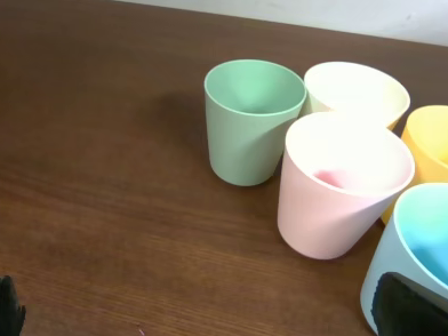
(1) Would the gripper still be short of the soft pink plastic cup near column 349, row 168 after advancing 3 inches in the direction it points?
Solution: yes
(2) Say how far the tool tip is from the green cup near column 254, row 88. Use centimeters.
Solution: ~24.0 centimeters
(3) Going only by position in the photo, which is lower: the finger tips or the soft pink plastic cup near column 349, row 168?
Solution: the finger tips
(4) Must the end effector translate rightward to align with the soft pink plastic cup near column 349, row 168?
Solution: yes
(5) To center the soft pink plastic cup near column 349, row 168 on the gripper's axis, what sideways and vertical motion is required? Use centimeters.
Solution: right by 10.8 centimeters, then down by 5.0 centimeters
